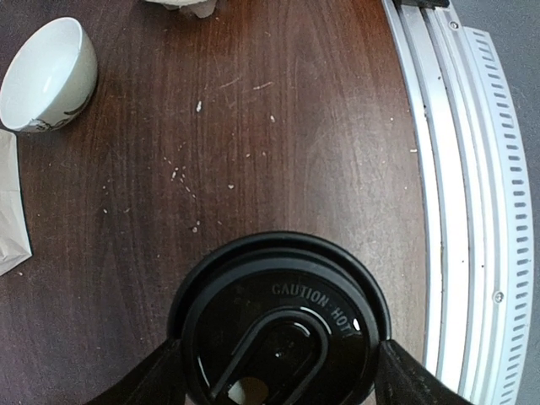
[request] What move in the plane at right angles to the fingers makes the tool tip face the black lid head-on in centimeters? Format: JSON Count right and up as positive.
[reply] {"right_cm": 0.0, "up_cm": 1.9}
